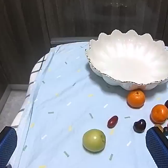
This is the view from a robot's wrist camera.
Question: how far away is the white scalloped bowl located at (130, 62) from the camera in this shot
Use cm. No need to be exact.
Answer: Estimated at 53 cm.

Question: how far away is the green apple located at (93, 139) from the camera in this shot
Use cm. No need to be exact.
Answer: Estimated at 30 cm.

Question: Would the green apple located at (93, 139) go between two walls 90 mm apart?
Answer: Yep

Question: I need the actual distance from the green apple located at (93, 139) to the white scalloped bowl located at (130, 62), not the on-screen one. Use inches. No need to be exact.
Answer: Approximately 13 in.

